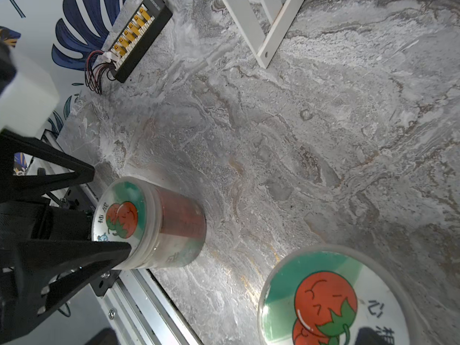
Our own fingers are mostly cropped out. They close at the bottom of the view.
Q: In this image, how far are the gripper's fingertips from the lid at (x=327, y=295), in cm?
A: 6.4cm
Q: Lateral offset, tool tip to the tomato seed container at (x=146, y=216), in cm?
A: 8.2cm left
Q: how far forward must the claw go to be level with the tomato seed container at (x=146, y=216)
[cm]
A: 12.4cm
